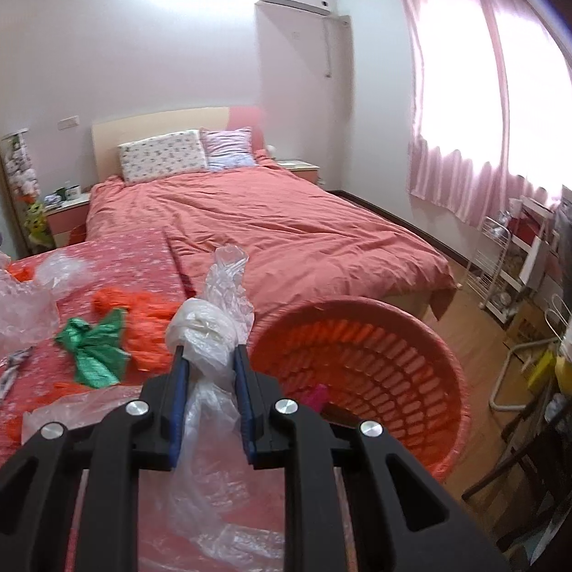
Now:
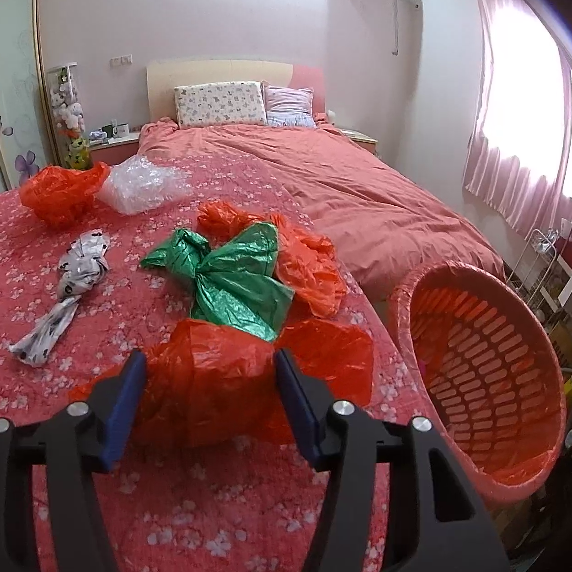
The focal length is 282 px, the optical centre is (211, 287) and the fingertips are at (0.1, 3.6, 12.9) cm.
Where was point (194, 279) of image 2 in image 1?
[75, 352]
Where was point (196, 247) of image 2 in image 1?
[80, 329]
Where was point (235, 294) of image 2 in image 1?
[98, 360]
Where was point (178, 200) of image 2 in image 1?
[84, 286]
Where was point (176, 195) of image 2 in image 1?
[82, 283]
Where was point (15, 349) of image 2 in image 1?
out of view
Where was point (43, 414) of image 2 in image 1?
[1, 435]
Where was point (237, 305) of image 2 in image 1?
[98, 366]
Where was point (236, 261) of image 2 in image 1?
[99, 338]
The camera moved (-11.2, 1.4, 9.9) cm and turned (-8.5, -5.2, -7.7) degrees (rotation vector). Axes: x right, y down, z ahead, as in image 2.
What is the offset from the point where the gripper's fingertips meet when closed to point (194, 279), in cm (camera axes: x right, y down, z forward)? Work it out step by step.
In image 1: (75, 352)
Lens distortion: too large to triangulate
Depth ≈ 18.7 cm
Right of the camera = (x - centre x) * depth / focal length = (194 - 211) * 18.7 / 282 = -1.1 cm
Down from the camera = (y - centre y) * depth / focal length = (279 - 287) * 18.7 / 282 = -0.5 cm
From the fingertips = (right, down, depth) - fingertips = (-1.1, -0.5, 18.7) - (0.1, 3.6, 12.9) = (-1.2, -4.1, 5.8) cm
If I closed now, would that point be between the fingertips? no
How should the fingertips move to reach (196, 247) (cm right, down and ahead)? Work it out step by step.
In image 1: (80, 329)
Lens distortion: too large to triangulate
Depth ≈ 20.8 cm
Right of the camera = (x - centre x) * depth / focal length = (196 - 211) * 20.8 / 282 = -1.1 cm
Down from the camera = (y - centre y) * depth / focal length = (247 - 287) * 20.8 / 282 = -3.0 cm
From the fingertips = (right, down, depth) - fingertips = (-1.1, -3.0, 20.8) - (0.1, 3.6, 12.9) = (-1.2, -6.6, 7.9) cm
If I closed now, would that point be between the fingertips? no
